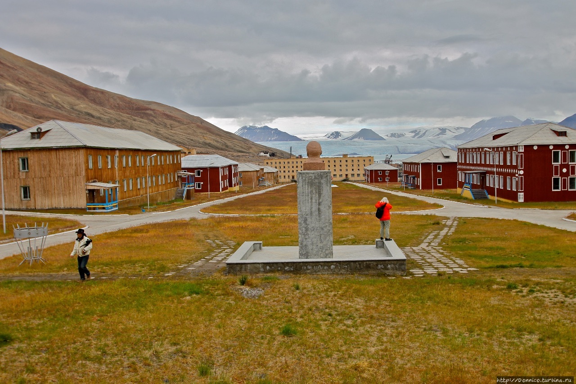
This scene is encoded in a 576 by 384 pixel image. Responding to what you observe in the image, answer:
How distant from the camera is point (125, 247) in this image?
81.1 feet

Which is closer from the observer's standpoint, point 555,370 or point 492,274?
point 555,370

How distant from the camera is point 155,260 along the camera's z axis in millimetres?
20984

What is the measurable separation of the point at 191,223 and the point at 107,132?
3434cm

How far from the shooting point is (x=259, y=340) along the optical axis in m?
10.3

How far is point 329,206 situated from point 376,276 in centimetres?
290

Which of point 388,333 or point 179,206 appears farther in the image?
point 179,206

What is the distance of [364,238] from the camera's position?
2683 cm

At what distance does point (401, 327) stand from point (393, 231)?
1990cm

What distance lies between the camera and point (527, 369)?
8.41 m

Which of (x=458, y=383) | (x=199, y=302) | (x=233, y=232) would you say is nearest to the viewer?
(x=458, y=383)

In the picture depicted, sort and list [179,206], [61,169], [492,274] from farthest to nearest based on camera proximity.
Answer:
[179,206], [61,169], [492,274]

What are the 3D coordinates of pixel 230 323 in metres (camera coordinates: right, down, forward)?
(-1.36, 3.08, 11.51)

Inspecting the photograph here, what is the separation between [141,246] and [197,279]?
31.4 feet

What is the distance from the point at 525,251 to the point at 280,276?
11.6 metres

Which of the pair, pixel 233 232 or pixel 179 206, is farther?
pixel 179 206

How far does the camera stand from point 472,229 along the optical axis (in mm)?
30531

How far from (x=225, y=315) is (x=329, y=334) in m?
2.87

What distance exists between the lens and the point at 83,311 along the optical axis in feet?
41.2

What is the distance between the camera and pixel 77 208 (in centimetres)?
5103

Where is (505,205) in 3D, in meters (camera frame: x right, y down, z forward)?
(23.76, 1.52, 53.44)

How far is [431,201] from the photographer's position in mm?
61688

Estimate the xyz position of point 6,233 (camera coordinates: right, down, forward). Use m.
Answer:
(-18.67, 2.77, 32.41)
